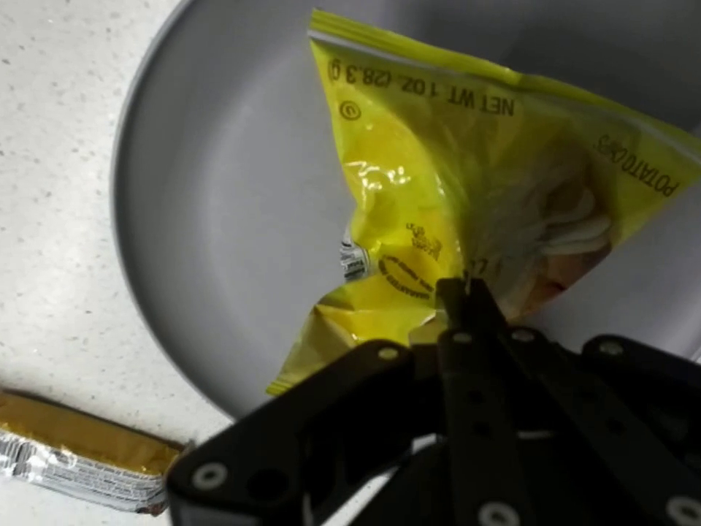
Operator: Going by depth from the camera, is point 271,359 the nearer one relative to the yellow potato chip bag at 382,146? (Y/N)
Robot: N.
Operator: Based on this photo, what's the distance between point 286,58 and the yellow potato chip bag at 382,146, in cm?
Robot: Around 7 cm, point to point.
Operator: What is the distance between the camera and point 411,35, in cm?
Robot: The depth is 19 cm.
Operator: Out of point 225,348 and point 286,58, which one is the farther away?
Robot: Farther: point 225,348
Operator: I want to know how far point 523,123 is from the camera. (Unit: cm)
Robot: 15 cm from the camera.
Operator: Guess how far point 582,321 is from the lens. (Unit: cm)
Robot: About 25 cm from the camera.
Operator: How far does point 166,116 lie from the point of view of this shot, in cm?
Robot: 21 cm.
